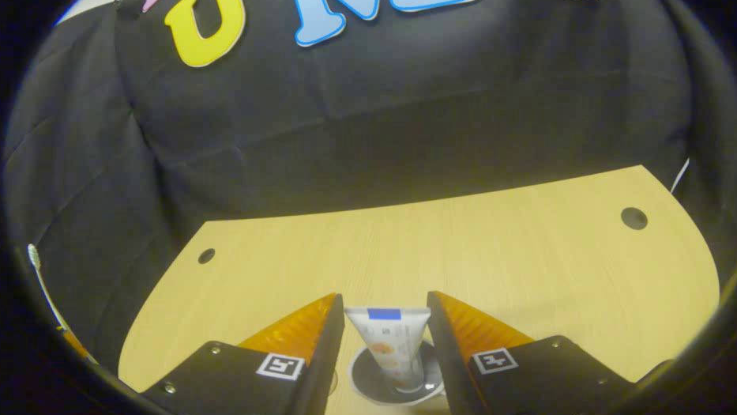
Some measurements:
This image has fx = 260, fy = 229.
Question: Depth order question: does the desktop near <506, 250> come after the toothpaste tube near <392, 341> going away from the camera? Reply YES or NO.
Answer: YES

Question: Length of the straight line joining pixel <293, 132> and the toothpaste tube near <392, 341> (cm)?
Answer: 51.2 cm

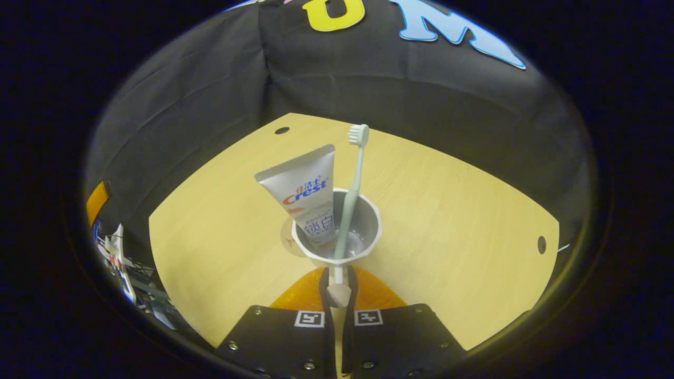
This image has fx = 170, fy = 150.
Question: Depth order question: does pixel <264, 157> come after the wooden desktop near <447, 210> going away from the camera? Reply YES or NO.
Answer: YES

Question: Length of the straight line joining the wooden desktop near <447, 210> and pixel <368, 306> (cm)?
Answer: 26.7 cm

